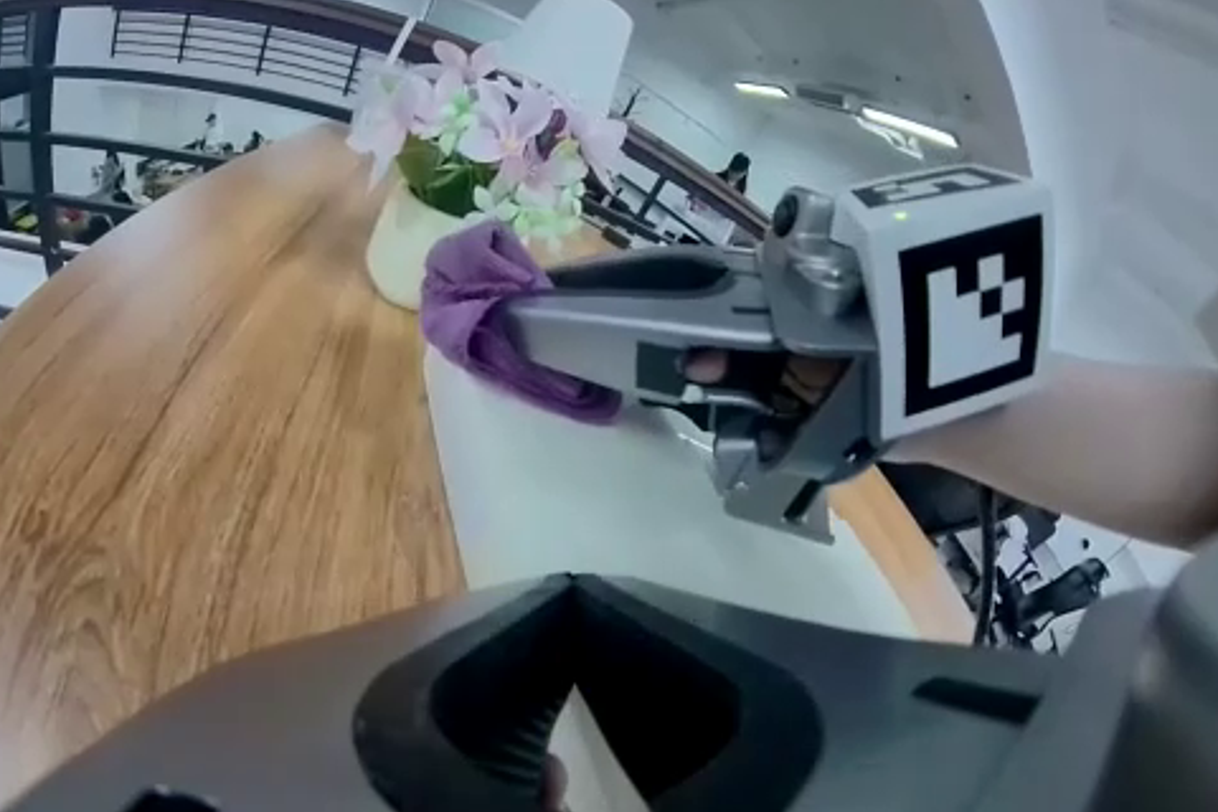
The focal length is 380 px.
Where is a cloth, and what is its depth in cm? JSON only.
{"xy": [488, 310], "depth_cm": 15.2}
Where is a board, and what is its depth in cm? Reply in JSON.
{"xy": [572, 493], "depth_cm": 14.5}
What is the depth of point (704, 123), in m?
4.708
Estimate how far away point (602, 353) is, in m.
0.133
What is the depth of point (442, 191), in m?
0.230
